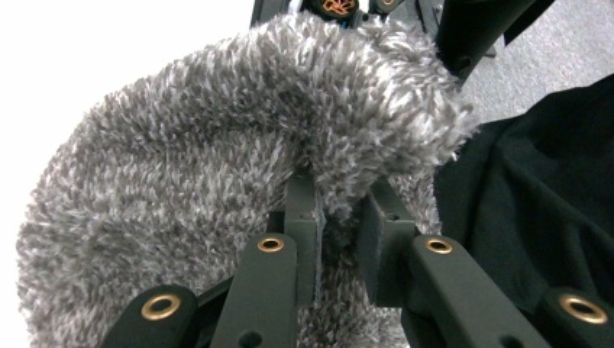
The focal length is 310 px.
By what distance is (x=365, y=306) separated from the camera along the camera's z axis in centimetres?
9.7

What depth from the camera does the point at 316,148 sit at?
93 mm

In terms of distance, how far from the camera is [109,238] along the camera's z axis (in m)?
0.123

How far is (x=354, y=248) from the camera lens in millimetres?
101

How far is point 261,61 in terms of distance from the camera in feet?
0.281

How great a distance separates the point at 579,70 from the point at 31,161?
165.5cm

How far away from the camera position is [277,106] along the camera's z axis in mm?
93

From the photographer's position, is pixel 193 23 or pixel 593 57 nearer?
pixel 193 23

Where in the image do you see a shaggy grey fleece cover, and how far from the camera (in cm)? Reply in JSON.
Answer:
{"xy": [219, 166], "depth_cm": 11.1}

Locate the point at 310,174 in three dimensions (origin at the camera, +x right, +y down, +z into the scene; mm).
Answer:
(1, 0, 99)

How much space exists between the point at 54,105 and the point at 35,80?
22 mm

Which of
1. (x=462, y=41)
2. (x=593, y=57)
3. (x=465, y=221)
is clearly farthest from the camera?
(x=593, y=57)

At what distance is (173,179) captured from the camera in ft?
0.390

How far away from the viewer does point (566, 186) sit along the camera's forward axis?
26.7 centimetres

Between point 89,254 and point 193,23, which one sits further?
point 193,23

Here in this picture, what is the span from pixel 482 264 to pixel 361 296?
0.211m

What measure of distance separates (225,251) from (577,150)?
33.2cm

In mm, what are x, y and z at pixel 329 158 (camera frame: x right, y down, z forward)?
(7, -4, 90)
